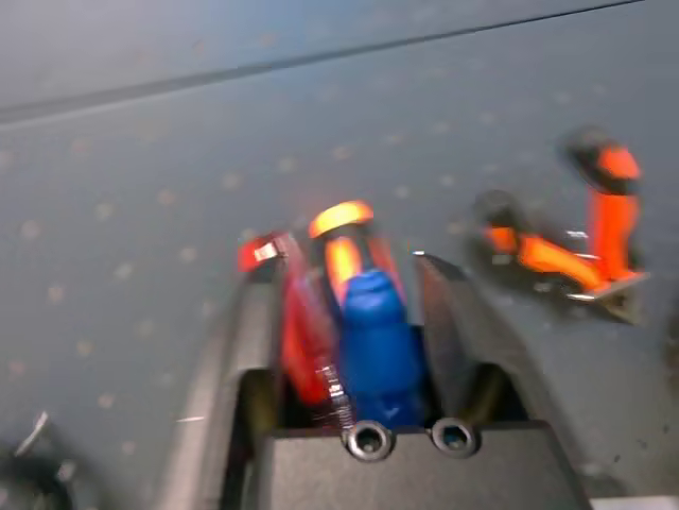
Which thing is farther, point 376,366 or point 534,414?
point 376,366

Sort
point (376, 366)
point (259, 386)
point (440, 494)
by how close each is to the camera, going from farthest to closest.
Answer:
point (376, 366) > point (259, 386) > point (440, 494)

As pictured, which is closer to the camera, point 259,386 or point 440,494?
point 440,494

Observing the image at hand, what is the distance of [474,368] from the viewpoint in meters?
0.09

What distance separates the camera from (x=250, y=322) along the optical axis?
97 mm

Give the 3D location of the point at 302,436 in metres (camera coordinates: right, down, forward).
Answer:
(-0.006, 0.028, 0.065)

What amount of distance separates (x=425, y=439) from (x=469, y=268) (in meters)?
0.15

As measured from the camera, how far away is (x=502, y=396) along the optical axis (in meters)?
0.09

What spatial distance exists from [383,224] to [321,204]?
0.03 meters

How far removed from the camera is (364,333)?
0.12m

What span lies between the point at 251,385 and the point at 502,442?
0.05 metres

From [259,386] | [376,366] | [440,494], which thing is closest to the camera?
[440,494]

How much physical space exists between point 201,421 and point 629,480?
34.2 centimetres

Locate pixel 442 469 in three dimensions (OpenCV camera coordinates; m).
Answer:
(0.015, 0.031, 0.061)

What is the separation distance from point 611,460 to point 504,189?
0.704 ft

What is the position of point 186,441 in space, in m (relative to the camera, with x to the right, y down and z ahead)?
(-0.027, 0.032, 0.073)

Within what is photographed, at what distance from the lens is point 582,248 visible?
223 mm

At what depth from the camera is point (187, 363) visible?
0.603 ft

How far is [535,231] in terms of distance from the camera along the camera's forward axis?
0.702 feet

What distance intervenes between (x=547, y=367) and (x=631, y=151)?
0.13m

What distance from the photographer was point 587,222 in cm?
22.3

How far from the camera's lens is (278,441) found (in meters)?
0.06

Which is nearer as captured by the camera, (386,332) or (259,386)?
(259,386)
